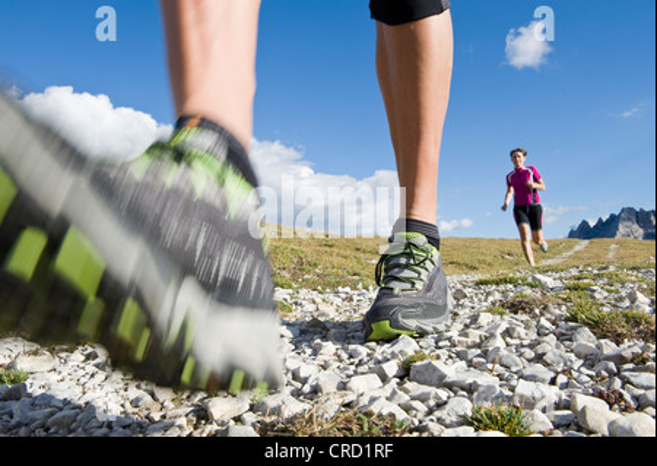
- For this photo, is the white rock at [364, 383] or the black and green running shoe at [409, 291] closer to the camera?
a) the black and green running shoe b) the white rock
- b)
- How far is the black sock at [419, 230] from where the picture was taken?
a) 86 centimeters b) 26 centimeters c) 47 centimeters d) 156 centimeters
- a)
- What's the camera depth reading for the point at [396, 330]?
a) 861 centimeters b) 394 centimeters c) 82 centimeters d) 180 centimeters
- c)
